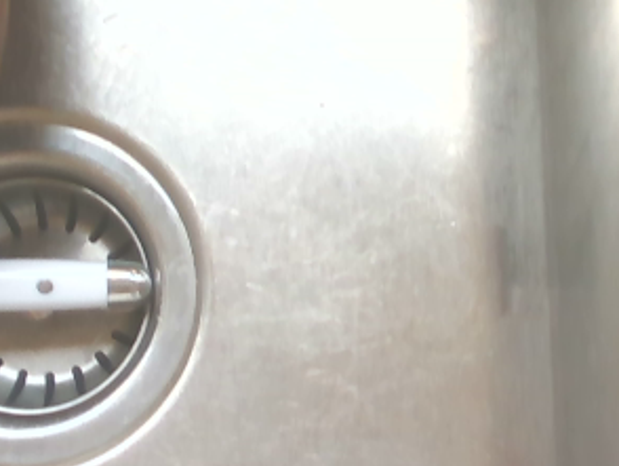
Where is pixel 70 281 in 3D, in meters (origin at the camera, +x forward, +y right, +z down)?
(0.374, -0.069, 0.014)

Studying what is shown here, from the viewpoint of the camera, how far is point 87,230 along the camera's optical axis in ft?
1.284

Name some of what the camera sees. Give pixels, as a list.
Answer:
- basin floor [371,195]

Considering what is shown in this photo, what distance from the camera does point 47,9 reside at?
390 millimetres

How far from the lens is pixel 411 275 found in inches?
14.95

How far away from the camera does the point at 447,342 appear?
0.378 metres

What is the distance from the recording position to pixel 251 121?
0.386 m

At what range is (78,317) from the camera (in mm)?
386

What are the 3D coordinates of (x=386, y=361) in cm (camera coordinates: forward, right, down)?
(37.8, 2.3, 3.8)

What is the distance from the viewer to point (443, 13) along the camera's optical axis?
38.7cm

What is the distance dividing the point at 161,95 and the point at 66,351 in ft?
0.268

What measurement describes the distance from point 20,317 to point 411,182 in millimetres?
124

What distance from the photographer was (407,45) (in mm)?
386
